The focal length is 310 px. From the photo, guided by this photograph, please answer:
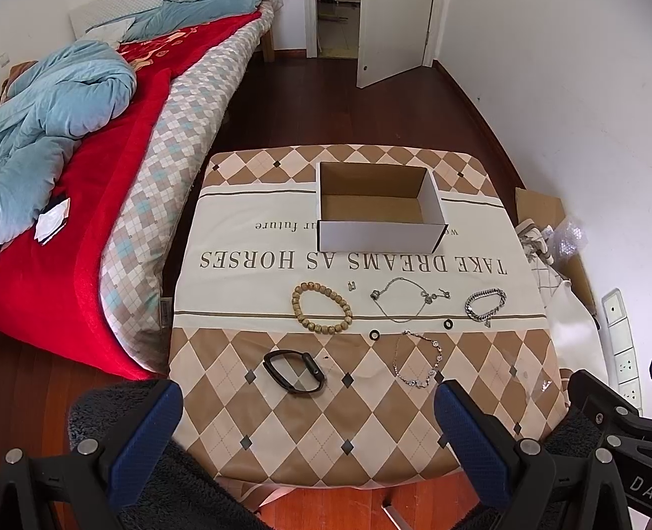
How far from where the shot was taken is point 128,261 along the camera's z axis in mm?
427

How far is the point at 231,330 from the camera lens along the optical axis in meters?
0.382

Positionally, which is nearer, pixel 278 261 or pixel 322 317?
pixel 322 317

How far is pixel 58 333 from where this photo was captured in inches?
17.02

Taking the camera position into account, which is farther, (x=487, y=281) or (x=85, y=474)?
(x=487, y=281)

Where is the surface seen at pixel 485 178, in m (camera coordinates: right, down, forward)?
(0.334, -0.186, 0.562)

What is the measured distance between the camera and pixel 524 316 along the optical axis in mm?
405

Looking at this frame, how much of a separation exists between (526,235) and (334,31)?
2.717 metres

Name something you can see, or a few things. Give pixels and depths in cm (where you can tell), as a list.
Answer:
- thin silver bracelet [417, 358]
- small clasp [350, 286]: 42.1 cm
- open door [395, 14]
- empty cardboard box [380, 208]: 49.8 cm
- small covered table [355, 433]: 32.2 cm
- black band [293, 371]

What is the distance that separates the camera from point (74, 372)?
739 mm

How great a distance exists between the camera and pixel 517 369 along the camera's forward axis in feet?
1.182

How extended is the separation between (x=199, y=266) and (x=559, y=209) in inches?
43.54

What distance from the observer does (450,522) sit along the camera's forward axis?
1.819 feet

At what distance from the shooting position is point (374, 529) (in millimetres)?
555

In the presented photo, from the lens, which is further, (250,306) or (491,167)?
(491,167)

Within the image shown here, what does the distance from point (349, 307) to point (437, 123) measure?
56.66 inches

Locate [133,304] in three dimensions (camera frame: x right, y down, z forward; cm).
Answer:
(-30.5, 5.8, 41.6)

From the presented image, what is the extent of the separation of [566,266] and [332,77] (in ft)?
5.483
